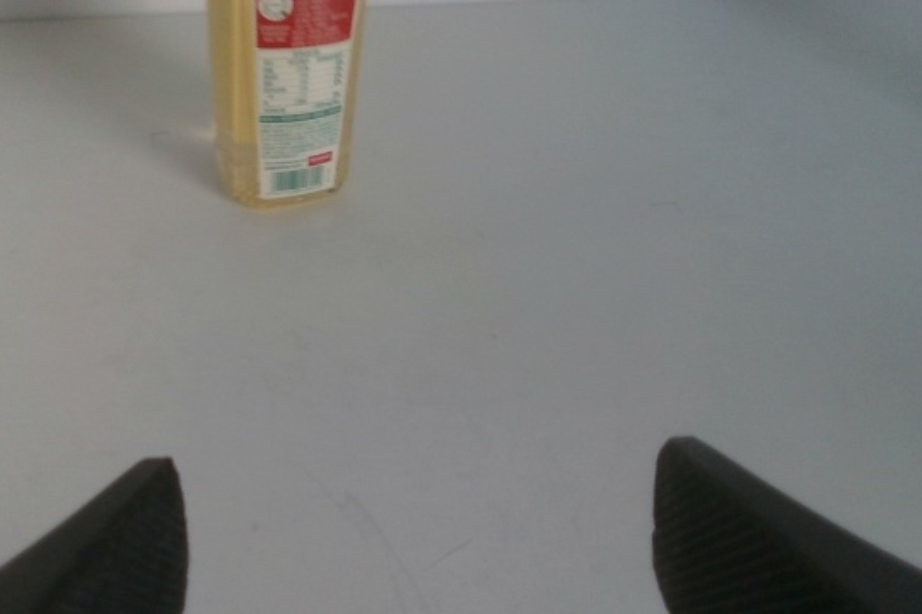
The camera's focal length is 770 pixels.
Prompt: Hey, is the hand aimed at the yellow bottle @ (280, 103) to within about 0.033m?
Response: No.

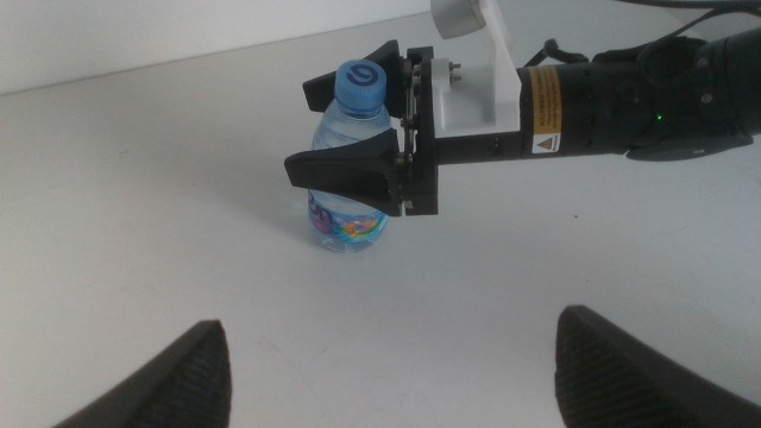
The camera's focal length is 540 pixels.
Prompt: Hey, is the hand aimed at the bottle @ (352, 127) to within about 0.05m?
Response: Yes.

